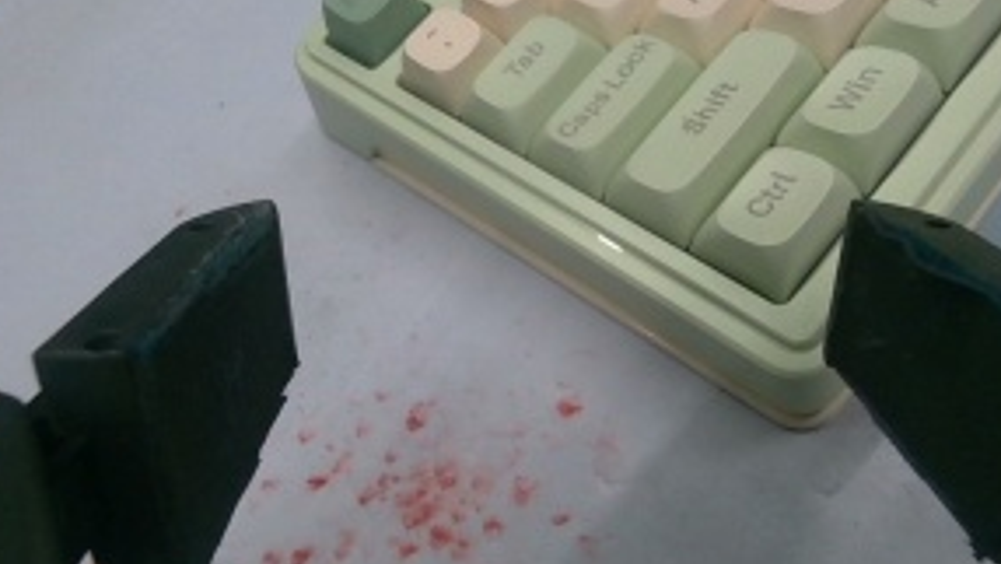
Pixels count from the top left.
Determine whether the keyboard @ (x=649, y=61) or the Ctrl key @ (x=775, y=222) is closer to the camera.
the Ctrl key
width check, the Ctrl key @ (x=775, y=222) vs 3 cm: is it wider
nope
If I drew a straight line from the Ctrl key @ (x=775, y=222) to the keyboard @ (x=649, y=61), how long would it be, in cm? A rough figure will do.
approx. 4 cm
